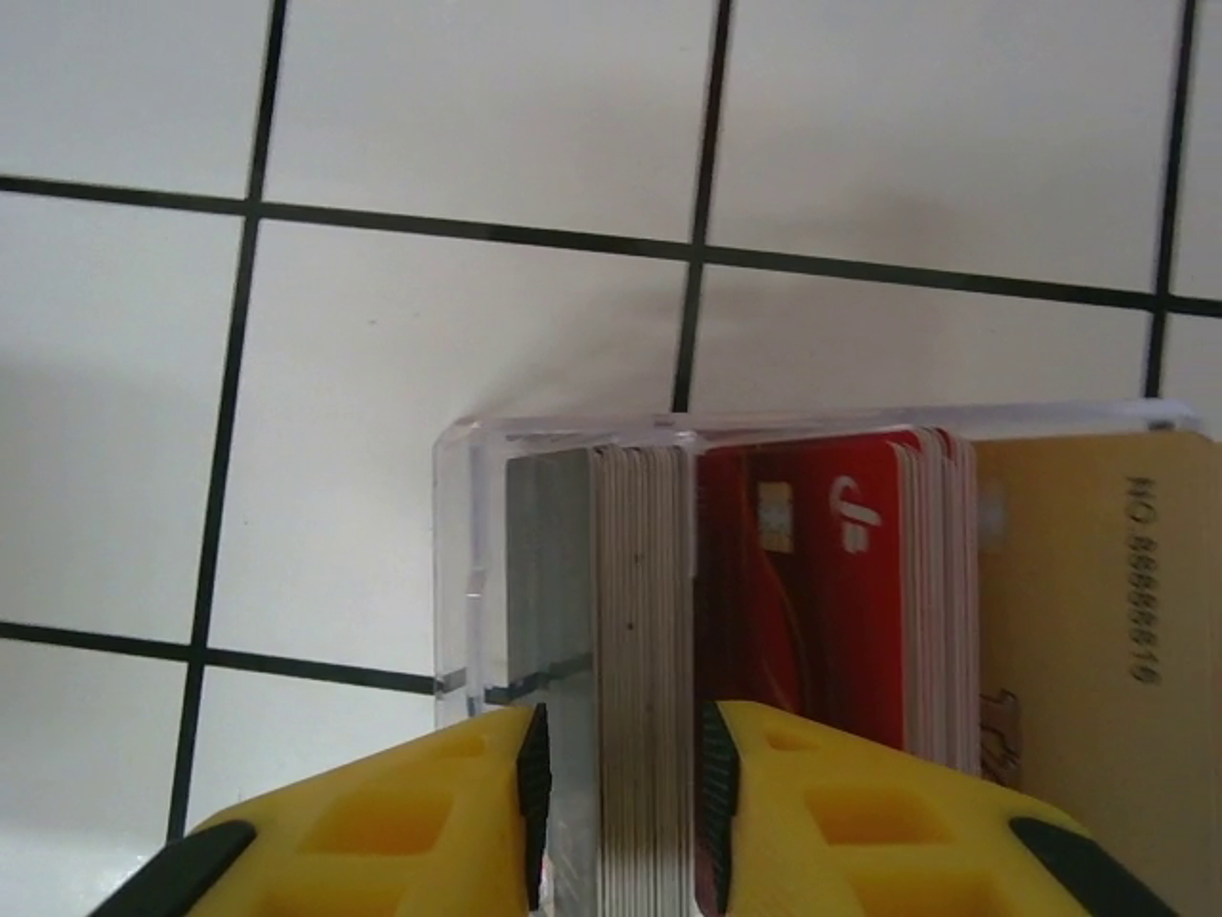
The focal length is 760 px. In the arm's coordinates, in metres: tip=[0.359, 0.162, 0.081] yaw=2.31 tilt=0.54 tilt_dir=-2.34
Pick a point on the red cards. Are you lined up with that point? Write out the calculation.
Red cards: at (841, 574)
Spot straight below the gripper: (629, 724)
Gap right in the picture ~ 0.030 m
Gap up in the picture ~ 0.020 m
Picture right, in the arm's axes = (cos(yaw), sin(yaw)) = (cos(2.31), sin(2.31)) = (-0.674, 0.739)
Picture up, in the arm's axes = (-sin(yaw), cos(yaw)) = (-0.739, -0.674)
Move = gap right * picture right + gap up * picture up = 0.030 * (-0.674, 0.739) + 0.020 * (-0.739, -0.674) = (-0.035, 0.009) m
New position = tip + move = (0.359, 0.162) + (-0.035, 0.009) = (0.324, 0.171) m
Length of the move = sqrt((-0.035)**2 + 0.009**2) = 0.036 m
Lined up (within 0.02 m)? 0.036 >= 0.02, so no
